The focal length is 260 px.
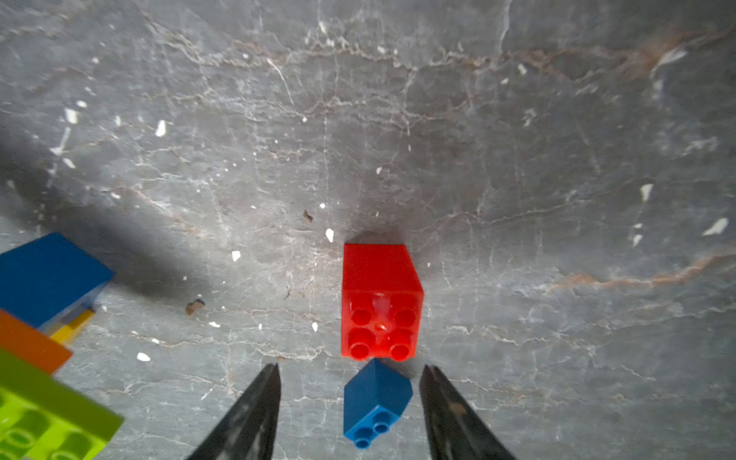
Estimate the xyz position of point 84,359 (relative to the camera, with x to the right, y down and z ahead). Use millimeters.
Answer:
(-171, 76, 163)

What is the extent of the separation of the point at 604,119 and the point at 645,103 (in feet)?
0.05

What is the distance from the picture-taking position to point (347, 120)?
0.361 feet

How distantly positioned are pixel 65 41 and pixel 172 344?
0.479ft

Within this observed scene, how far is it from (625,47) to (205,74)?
6.52 inches

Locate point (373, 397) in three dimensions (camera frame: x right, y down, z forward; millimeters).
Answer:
(11, 87, 145)

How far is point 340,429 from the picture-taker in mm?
190

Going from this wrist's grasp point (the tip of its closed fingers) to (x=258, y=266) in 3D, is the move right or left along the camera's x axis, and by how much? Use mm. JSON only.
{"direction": "left", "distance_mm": 52}

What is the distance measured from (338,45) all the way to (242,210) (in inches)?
3.13

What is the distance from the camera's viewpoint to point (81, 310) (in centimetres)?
14.1

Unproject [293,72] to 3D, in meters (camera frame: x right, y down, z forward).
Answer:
(-0.024, -0.059, 0.103)

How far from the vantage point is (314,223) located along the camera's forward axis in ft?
0.42

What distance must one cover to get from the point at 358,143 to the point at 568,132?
0.09 meters

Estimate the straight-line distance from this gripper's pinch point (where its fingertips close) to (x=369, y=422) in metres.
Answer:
0.07

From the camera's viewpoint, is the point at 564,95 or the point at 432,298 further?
the point at 432,298

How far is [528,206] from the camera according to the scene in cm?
12.5

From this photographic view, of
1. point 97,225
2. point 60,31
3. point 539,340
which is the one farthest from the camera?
point 539,340

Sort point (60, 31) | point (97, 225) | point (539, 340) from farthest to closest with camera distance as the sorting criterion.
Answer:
point (539, 340) → point (97, 225) → point (60, 31)

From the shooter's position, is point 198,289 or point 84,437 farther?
point 198,289

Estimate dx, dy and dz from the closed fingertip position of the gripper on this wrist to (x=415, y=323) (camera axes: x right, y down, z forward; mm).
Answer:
(24, -17, 6)

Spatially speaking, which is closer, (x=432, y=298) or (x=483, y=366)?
(x=432, y=298)

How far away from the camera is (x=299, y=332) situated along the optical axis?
155 mm

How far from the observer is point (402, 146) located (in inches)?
4.50

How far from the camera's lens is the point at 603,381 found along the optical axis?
171mm

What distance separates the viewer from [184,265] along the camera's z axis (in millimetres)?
137

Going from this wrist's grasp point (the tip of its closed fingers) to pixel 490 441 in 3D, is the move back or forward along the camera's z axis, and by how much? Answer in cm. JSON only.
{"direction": "back", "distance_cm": 3.1}

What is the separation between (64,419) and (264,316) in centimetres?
8.1
